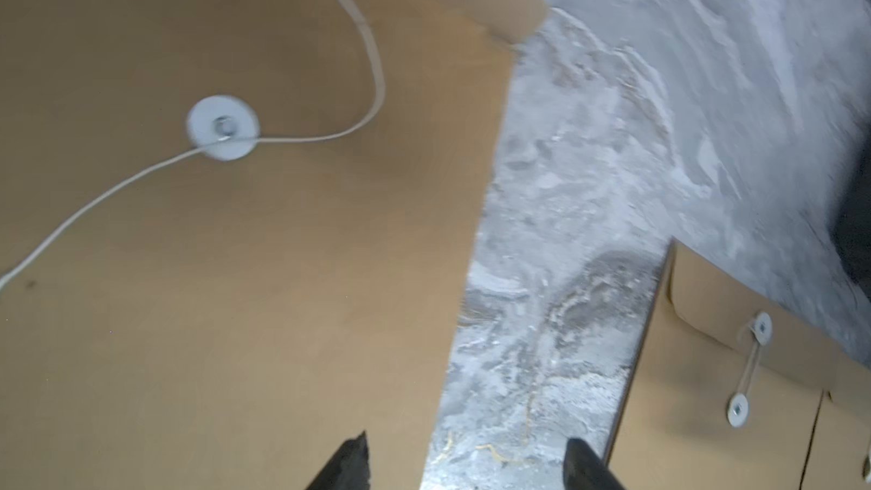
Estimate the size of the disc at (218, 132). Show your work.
Physical size ~ 2.5 cm
Edges: (203, 151), (244, 102)
Size in the image = sqrt((244 - 203)**2 + (151 - 102)**2) = 64 px
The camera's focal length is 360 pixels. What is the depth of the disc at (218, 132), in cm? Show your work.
Depth = focal length * physical size / size in the image = 360 * 2.5 / 64 = 14.1 cm
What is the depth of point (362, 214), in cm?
17.4
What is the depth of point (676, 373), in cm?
26.5
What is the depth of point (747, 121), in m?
0.28
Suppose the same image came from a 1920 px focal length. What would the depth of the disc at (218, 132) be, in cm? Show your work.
Depth = focal length * physical size / size in the image = 1920 * 2.5 / 64 = 75.0 cm
